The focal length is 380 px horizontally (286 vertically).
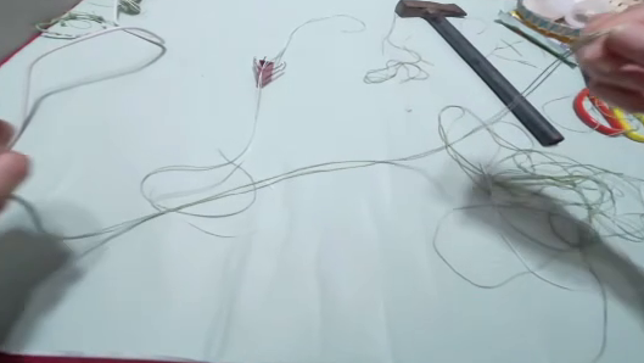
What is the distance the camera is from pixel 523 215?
0.35 metres

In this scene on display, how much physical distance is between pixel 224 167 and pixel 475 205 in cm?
21.0

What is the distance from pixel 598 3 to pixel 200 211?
2.114 feet

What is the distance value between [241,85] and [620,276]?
372 millimetres

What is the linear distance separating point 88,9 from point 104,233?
1.106 ft

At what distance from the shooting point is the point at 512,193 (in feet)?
1.18

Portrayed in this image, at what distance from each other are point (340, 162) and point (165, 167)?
5.56 inches

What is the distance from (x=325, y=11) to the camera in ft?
1.51

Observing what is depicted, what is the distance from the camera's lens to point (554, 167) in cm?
38.3

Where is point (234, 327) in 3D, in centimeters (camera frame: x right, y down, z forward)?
(-5.1, 10.4, 26.8)

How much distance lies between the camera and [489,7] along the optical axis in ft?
1.75

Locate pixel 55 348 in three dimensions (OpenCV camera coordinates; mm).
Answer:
(-141, 110, 250)

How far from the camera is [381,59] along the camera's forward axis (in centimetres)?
42.4

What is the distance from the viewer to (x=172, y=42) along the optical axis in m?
0.38

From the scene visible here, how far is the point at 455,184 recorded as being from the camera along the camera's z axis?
351mm

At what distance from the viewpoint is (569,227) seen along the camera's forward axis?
0.35 meters

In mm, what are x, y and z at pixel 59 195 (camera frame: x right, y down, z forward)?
(-186, 11, 288)

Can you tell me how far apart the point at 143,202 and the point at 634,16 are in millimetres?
325
